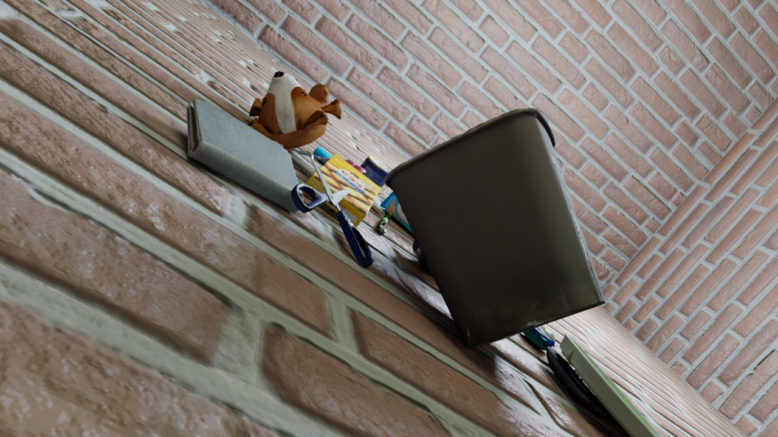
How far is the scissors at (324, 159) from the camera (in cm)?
88.5
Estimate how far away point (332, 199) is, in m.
0.631
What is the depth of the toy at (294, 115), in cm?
86.0
